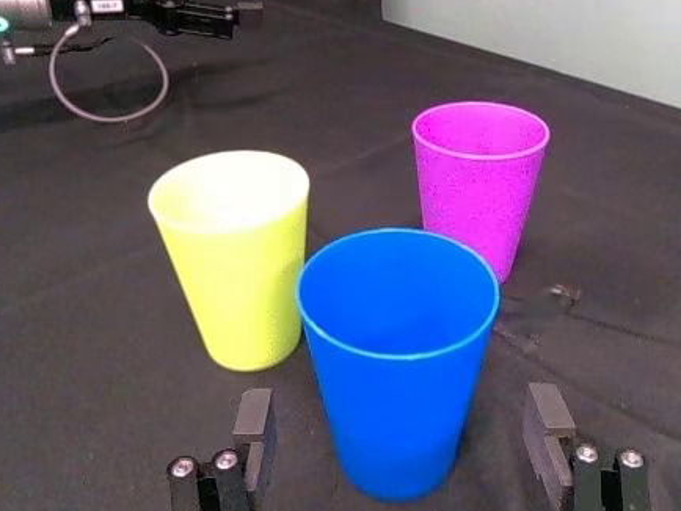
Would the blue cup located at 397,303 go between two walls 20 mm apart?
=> No.
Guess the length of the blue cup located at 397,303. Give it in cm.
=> Roughly 9.1 cm.
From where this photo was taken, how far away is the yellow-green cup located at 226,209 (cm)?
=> It's roughly 27.6 cm from the lens.
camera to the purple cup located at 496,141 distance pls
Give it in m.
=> Its depth is about 0.323 m.
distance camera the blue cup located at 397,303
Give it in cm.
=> 23.4 cm.
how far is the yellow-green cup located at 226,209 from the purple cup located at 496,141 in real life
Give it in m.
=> Straight line: 0.143 m.
